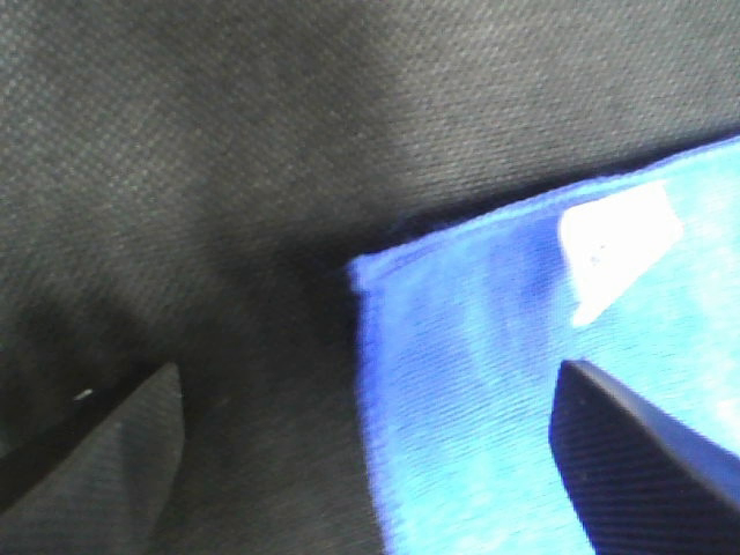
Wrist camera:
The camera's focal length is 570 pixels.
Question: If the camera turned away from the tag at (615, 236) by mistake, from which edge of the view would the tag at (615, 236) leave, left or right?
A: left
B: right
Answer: B

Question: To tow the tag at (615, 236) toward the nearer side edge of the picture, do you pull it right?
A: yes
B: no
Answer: A

